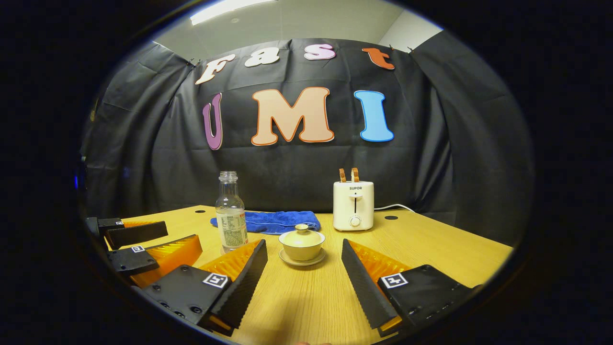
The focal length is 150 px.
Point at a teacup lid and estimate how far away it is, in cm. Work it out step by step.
Position in the image: (303, 237)
Edge pixels: (284, 235), (322, 235)
Size in the image = 322 - 284 = 38 px
True size ≈ 7.3 cm
Depth = focal length · true size / size in the image = 150 · 7.3 / 38 = 28.8 cm
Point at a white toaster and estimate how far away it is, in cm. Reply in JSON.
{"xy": [354, 193], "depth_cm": 42.3}
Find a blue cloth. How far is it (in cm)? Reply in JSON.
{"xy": [275, 223], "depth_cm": 46.1}
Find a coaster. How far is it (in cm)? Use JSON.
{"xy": [284, 257], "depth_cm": 26.2}
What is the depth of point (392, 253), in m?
0.261
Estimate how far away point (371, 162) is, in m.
0.625
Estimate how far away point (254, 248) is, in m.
0.125
